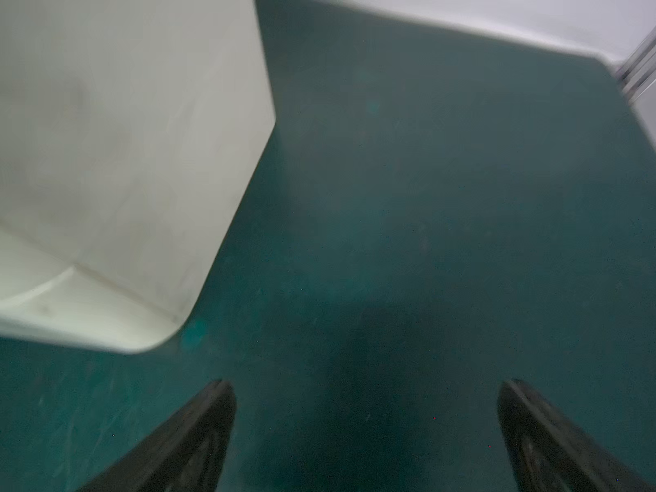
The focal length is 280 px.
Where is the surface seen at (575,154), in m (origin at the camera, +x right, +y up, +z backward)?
(0.252, 0.087, -0.254)

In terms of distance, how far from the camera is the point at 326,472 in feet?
0.452

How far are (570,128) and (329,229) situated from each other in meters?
0.293

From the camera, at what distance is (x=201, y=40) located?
0.128 meters

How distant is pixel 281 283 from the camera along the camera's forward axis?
182mm

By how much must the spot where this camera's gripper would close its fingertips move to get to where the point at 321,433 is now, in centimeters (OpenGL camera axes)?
(-1.4, -4.1, -5.0)

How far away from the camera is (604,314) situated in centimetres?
17.8

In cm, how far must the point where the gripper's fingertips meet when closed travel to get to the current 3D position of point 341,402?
6.4

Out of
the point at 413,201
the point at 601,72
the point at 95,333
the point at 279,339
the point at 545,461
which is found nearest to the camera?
the point at 545,461

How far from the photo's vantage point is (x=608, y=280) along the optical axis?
0.190 m

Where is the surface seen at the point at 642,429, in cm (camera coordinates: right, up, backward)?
(18.8, -10.3, -14.6)

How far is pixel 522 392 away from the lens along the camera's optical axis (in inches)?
3.14

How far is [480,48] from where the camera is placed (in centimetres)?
33.3

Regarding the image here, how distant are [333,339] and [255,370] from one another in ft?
0.150

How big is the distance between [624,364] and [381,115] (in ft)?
0.849

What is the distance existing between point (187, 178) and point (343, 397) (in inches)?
5.31

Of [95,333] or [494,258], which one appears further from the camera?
[494,258]

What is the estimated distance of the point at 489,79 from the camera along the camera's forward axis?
0.304 metres

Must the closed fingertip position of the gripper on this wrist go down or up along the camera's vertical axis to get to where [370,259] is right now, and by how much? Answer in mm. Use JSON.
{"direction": "up", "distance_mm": 41}

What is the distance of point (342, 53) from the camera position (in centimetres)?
30.7

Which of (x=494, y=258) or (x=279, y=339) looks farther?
(x=494, y=258)

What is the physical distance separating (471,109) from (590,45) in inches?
8.74

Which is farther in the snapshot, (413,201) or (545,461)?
(413,201)

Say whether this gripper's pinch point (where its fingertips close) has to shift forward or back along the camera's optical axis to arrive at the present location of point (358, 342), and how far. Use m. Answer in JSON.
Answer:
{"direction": "forward", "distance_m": 0.071}

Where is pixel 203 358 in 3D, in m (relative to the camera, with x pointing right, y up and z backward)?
(-0.067, -0.058, -0.161)

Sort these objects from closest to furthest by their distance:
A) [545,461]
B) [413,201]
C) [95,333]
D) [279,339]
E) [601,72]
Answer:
[545,461]
[95,333]
[279,339]
[413,201]
[601,72]

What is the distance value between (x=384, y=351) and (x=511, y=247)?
128 mm
